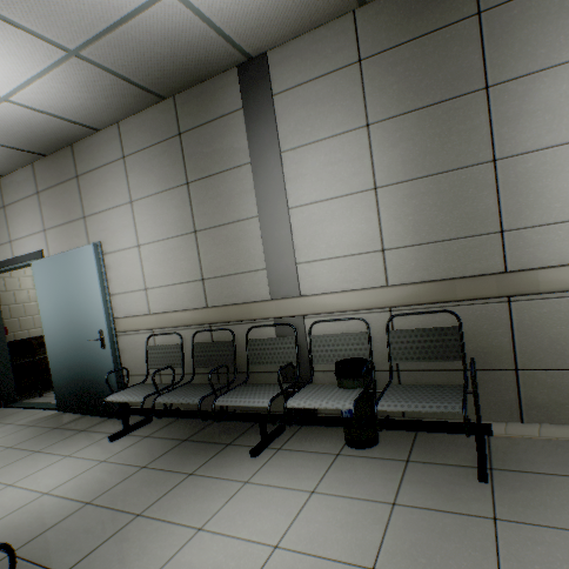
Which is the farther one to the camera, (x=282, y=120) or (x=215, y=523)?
(x=282, y=120)

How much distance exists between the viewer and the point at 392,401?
2422 mm

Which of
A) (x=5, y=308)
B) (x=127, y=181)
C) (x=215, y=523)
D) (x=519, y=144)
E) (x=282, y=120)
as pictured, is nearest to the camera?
(x=215, y=523)

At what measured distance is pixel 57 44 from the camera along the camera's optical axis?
9.32 feet

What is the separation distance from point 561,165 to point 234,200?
251 centimetres

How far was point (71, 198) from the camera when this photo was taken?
463cm

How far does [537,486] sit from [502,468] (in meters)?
0.23

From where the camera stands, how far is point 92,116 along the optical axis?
3.95 metres

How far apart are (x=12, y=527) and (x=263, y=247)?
2.72 meters

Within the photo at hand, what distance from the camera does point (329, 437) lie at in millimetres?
3063

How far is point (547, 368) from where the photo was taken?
257cm

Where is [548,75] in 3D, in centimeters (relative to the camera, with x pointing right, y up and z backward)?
(167, 132, -248)

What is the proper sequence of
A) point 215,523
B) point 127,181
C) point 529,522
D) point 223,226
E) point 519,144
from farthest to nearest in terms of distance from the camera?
point 127,181 > point 223,226 > point 519,144 > point 215,523 > point 529,522

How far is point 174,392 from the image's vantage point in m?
3.42

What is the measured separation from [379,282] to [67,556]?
2694mm

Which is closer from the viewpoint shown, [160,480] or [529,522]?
[529,522]

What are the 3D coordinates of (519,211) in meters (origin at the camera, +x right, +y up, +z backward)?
(1.58, 0.49, -2.59)

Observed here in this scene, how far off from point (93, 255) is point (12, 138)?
4.97ft

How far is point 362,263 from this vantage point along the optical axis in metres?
3.09

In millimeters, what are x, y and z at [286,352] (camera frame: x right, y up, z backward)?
(13, -612, -3338)

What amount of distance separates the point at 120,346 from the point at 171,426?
4.02 ft

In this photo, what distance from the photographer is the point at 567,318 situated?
2.51m

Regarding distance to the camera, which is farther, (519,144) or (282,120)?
(282,120)
